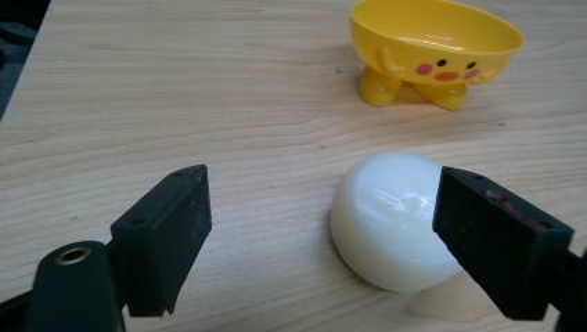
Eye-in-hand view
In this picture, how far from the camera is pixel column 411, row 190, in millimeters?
137 millimeters
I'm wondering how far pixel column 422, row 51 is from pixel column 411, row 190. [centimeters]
9.8 centimeters
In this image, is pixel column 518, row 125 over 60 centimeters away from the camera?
no
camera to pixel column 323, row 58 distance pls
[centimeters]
25.9 centimeters
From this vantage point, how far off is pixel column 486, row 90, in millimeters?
266 millimeters
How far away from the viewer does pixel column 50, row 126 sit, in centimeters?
17.6 centimeters
